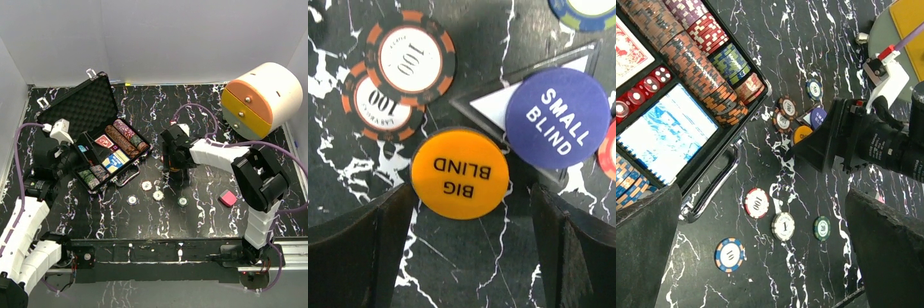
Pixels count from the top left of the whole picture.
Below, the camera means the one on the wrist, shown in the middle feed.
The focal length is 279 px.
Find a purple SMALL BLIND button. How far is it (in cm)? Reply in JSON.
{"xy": [557, 118], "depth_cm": 12.5}
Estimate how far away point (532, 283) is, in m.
0.179
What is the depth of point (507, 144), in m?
0.142
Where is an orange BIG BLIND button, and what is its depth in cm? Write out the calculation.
Position in the image: (460, 173)
Edges: (411, 174), (508, 174)
Apparent span = 508 - 411 = 97 px
True span: about 4.9 cm
Depth = focal length * true span / apparent span = 279 * 4.9 / 97 = 14.1 cm
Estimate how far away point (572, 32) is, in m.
0.121
